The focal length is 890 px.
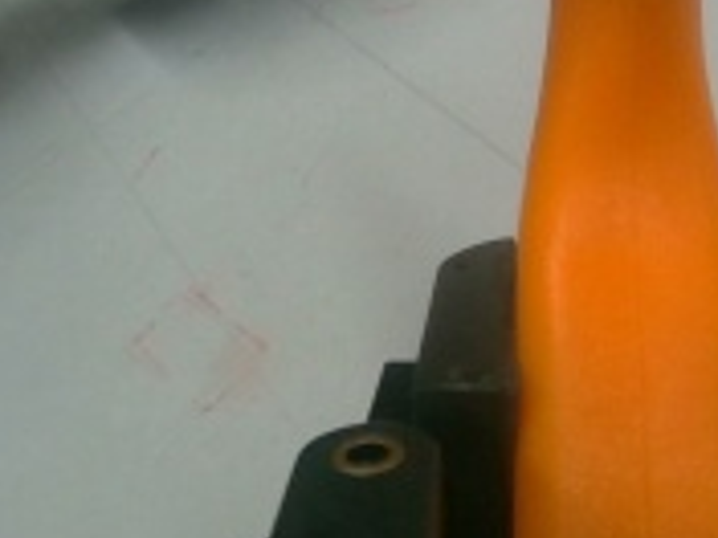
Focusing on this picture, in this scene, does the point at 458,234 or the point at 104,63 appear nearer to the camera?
the point at 458,234

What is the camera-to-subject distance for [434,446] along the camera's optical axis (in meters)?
0.073

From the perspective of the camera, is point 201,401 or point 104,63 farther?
point 104,63

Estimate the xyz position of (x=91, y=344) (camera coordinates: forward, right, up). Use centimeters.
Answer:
(28.9, -7.9, -2.3)

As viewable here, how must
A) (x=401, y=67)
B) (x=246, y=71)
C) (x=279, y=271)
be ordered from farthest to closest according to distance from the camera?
(x=246, y=71) > (x=401, y=67) > (x=279, y=271)

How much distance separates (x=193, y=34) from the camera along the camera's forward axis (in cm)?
37.4

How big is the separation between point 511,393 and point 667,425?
0.54 inches

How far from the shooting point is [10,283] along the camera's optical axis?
0.326 meters

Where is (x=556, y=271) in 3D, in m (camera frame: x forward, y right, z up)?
(0.085, 0.019, 0.000)

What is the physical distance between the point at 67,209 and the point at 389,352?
0.156m

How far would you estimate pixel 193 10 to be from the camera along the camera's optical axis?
38.6 centimetres

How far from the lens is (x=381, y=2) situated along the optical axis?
0.332 metres

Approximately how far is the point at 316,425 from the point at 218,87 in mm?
161

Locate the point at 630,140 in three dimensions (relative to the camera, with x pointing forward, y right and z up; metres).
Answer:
(0.090, 0.028, 0.013)

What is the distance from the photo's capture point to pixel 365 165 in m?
0.281

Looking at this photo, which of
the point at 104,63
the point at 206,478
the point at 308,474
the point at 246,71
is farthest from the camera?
the point at 104,63

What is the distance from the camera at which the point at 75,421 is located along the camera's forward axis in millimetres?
272

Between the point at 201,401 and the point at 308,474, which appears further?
the point at 201,401

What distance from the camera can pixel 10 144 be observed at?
381 millimetres

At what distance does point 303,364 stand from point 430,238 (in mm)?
49

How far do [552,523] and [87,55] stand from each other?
0.367 m

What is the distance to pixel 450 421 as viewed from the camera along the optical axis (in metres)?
0.077
